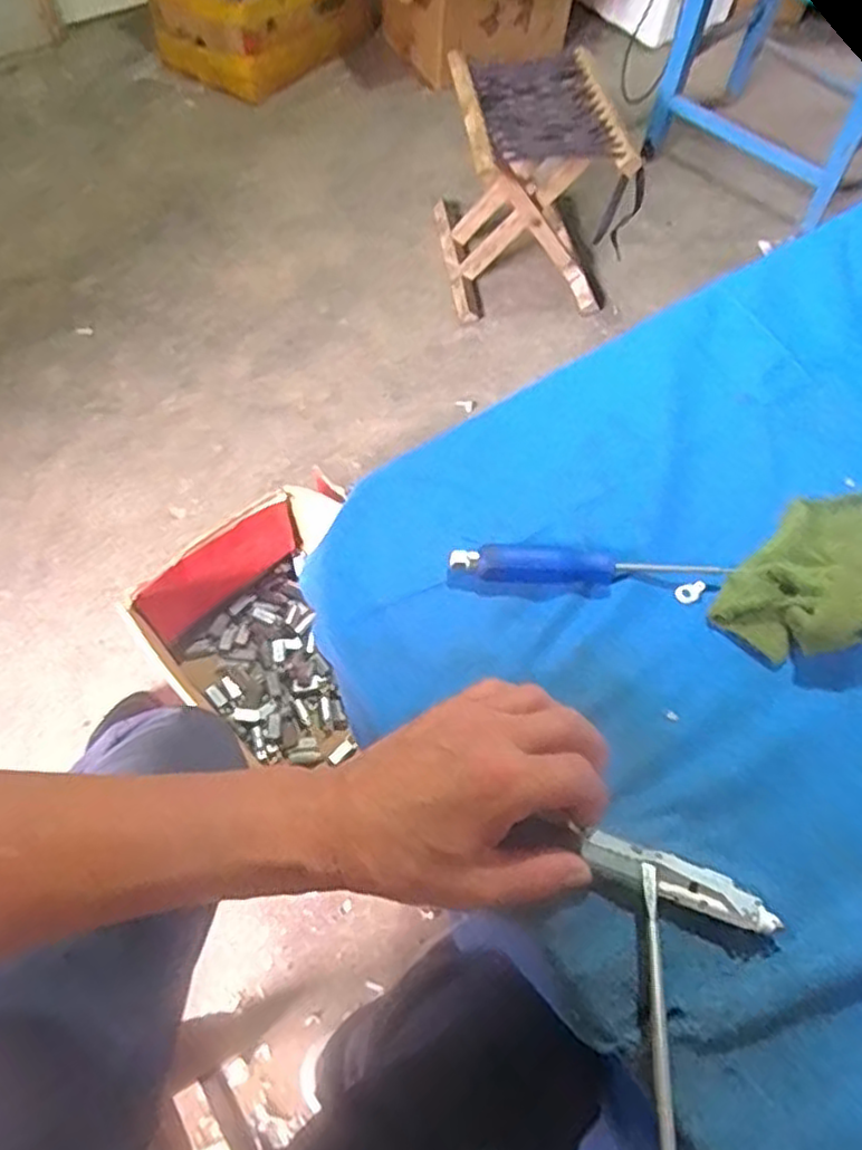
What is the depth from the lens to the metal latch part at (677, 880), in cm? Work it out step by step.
Opposite edges: (579, 851), (775, 914)
Actual size across the line of sight ≈ 9.2 cm
Size in pixels = sqrt((775 - 579)^2 + (914 - 851)^2) = 206 px
Focal length ≈ 750 px
Distance from the camera = focal length * actual size / size in pixels = 750 * 9.2 / 206 = 33.5 cm
